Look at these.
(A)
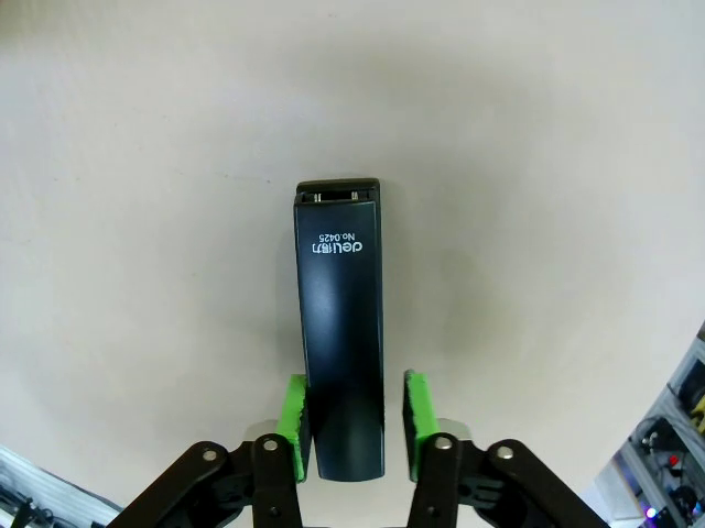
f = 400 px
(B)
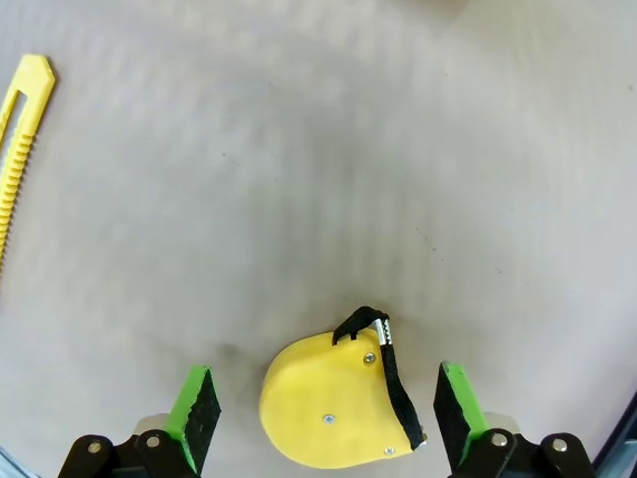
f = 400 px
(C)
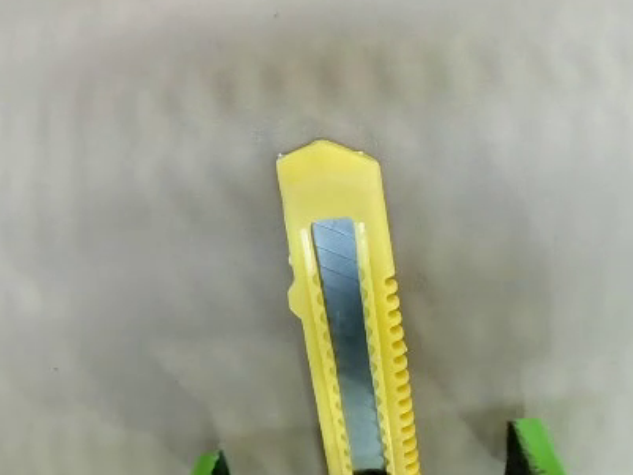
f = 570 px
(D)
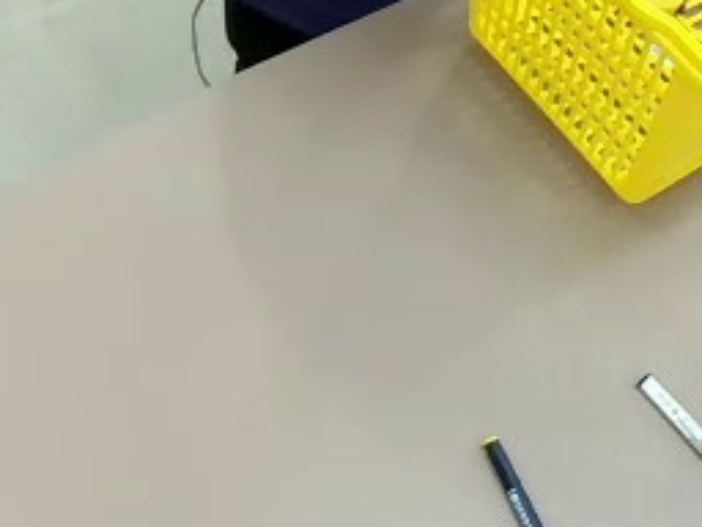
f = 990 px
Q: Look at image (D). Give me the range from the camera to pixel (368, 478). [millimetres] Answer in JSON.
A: {"value_mm": 570}
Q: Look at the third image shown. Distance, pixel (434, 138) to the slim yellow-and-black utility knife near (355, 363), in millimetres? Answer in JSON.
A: {"value_mm": 56}
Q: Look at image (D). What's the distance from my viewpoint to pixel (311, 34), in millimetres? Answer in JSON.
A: {"value_mm": 905}
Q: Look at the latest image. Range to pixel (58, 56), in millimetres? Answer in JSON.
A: {"value_mm": 1817}
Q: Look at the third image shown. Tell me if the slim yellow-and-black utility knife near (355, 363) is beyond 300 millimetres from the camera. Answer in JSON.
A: {"value": false}
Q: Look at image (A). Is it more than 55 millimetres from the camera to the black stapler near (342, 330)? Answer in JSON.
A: {"value": true}
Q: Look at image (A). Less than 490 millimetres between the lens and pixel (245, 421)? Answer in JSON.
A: {"value": true}
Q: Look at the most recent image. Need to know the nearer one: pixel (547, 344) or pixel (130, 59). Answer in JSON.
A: {"value": "pixel (547, 344)"}
